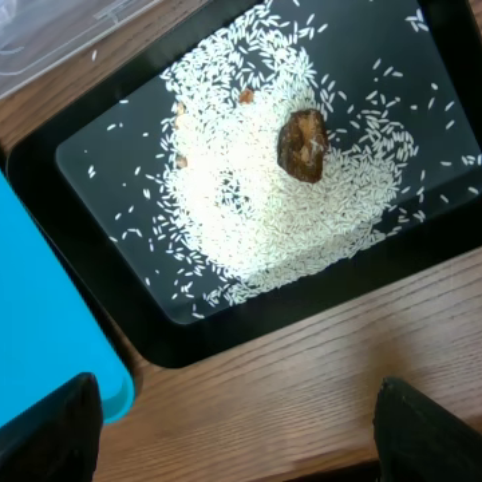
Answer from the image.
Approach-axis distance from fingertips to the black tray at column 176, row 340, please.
20.2 cm
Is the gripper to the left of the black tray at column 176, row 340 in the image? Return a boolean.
false
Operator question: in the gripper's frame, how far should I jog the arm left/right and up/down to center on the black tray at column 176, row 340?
4.8 cm to the left; 14.1 cm down
